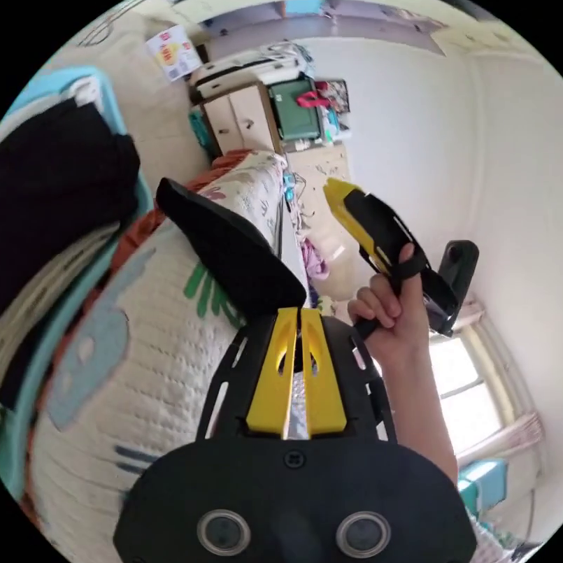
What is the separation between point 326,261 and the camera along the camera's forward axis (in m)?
2.239

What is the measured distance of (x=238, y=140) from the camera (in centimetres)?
110.2

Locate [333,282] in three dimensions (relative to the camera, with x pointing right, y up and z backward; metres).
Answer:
(0.668, -0.010, -2.450)

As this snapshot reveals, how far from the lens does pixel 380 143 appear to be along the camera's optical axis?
1.493 metres

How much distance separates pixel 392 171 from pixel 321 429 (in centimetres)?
228.1

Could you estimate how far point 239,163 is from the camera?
963 millimetres

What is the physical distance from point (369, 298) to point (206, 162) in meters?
1.409

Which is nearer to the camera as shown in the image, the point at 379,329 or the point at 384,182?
the point at 379,329

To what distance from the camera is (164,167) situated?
789 millimetres

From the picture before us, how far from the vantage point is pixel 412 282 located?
0.492 ft

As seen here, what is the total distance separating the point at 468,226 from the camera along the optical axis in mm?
1849

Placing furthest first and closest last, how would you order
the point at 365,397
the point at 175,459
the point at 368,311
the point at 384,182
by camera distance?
the point at 384,182 → the point at 368,311 → the point at 365,397 → the point at 175,459

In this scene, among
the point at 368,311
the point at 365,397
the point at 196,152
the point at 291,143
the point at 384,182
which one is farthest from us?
the point at 384,182

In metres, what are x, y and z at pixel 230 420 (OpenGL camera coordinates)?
(-0.019, -0.048, -0.057)

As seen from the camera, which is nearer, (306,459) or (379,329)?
(306,459)

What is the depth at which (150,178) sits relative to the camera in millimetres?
705

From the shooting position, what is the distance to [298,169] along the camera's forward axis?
1.624m

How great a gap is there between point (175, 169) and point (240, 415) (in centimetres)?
117.3

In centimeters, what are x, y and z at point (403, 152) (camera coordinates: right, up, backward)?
(116.6, 133.5, -150.5)

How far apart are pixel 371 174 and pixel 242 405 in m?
2.197

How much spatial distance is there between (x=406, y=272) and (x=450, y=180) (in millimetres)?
2559

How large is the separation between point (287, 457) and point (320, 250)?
2174 mm
